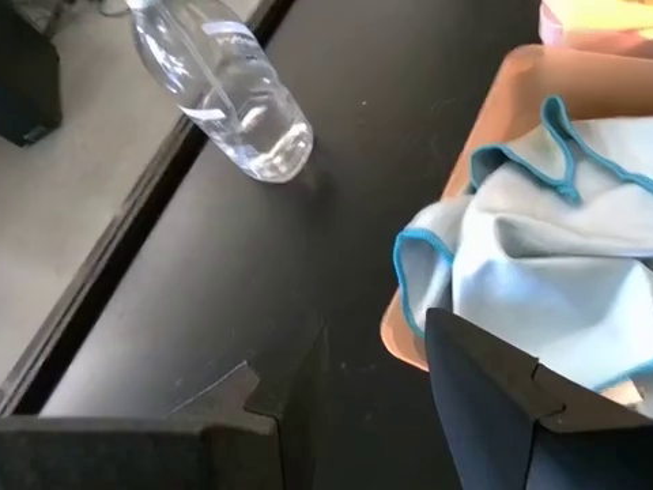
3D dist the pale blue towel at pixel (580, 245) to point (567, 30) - 7 inches.
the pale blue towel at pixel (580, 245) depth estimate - 9 inches.
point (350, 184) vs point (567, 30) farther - Point (350, 184).
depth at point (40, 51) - 88 inches.
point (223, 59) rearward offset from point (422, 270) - 3 inches.
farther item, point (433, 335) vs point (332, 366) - Point (332, 366).
